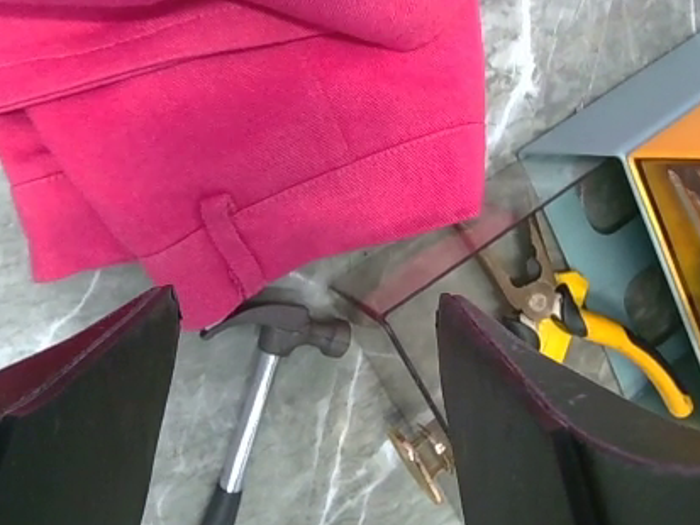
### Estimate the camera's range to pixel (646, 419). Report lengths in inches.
3.3 in.

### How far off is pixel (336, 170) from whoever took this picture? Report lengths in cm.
27.3 cm.

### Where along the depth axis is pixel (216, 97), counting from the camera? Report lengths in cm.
25.3 cm.

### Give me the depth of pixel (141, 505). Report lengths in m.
0.126 m.

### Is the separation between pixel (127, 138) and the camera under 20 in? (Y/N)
Y.

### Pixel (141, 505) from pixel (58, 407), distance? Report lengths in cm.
4.8 cm.

